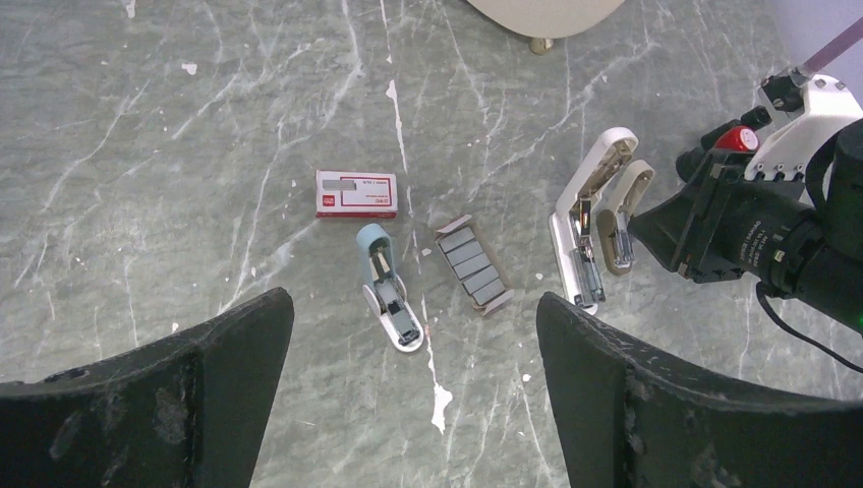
The red-and-white cardboard box at (357, 195) lies ahead of the gripper tips, along the gripper axis, by 7.4 inches.
In this image, the red-and-white cardboard box at (357, 195) sits on the gripper's left.
